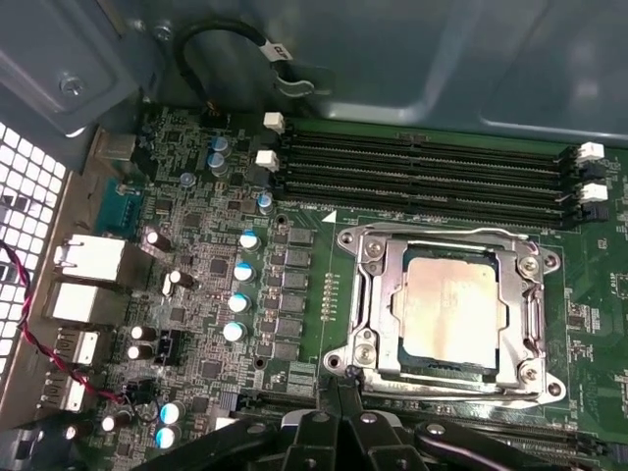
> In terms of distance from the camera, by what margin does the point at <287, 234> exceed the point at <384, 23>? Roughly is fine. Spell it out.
Four centimetres.
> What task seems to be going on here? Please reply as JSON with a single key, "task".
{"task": "working on a computer motherboard near the processor socket, possibly assembling or disassembling it"}
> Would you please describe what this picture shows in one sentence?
A dark gripper reaches in from the bottom edge over a green motherboard inside a metal computer case, with a silver processor in its socket, black memory slots and a row of ports on the left.
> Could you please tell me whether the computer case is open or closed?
The computer case is open.
